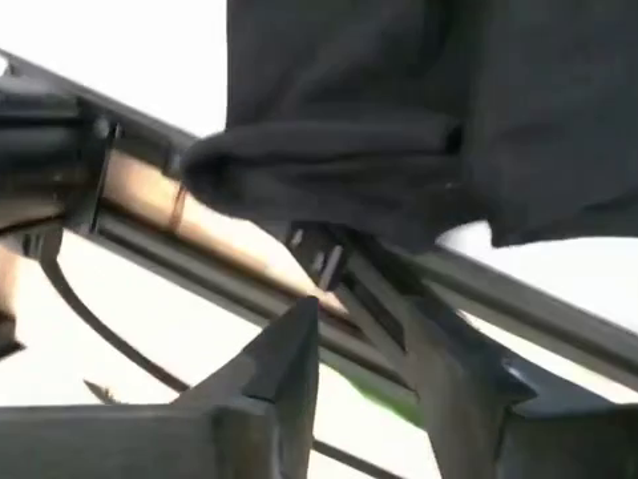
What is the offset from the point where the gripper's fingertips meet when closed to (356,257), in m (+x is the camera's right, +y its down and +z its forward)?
(0.008, -0.011, 0.106)

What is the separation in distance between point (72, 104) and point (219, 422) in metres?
0.223

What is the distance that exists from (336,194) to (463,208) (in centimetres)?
6.0

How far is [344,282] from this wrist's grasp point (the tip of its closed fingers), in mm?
114

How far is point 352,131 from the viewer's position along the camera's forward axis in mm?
198

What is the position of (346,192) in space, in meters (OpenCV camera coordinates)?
(0.013, -0.023, 0.210)

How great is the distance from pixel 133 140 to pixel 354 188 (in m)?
0.128

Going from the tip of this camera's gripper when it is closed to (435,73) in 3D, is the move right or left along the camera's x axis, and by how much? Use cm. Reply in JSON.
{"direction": "right", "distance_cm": 4.3}

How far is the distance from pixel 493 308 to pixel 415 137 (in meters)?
0.093

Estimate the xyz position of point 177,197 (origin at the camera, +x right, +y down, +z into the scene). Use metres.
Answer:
(-0.080, -0.024, 0.243)

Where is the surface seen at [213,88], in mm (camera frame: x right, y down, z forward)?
(-58, -82, 235)

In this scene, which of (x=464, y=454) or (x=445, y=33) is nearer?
(x=464, y=454)

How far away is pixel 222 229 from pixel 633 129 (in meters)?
0.203

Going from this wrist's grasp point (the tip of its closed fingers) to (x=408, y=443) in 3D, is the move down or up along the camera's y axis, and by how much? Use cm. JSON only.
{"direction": "down", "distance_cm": 9.9}

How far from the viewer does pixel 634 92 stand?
17.1cm

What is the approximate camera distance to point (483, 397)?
0.206ft

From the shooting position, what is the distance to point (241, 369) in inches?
2.70

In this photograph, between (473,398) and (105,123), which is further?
(105,123)

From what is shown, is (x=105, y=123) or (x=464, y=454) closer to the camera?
(x=464, y=454)

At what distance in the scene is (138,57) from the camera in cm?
24.8

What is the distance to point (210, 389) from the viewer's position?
0.204ft

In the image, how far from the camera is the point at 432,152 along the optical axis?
0.635ft

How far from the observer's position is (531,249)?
20.7 cm

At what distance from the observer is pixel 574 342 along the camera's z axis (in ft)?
0.669

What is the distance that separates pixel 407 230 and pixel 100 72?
8.05 inches
